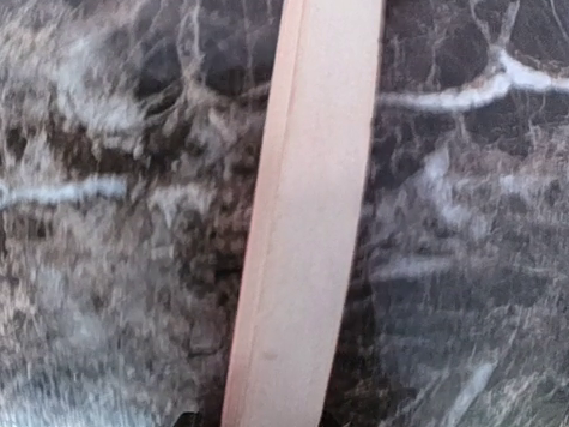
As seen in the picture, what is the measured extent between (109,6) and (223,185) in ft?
0.191

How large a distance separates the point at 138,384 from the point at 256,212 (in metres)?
0.054

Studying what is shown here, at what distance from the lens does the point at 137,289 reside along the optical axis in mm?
94

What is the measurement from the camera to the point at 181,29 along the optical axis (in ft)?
0.308

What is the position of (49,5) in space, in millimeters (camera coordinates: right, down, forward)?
(-65, -59, 92)

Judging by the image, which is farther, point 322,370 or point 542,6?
point 542,6

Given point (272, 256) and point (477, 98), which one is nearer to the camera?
point (272, 256)

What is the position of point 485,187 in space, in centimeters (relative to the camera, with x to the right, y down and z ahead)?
(5.2, -0.7, 9.8)

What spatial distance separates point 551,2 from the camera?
9.9 centimetres

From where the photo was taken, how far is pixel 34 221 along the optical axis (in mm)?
92

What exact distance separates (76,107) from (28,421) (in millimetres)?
90

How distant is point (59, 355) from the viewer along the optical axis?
0.303 feet

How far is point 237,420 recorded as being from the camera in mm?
77

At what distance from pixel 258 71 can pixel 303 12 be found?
2.2 cm

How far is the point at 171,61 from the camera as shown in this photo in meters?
0.094

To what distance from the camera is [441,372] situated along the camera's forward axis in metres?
0.098

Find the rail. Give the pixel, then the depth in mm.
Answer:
(302, 232), 77 mm
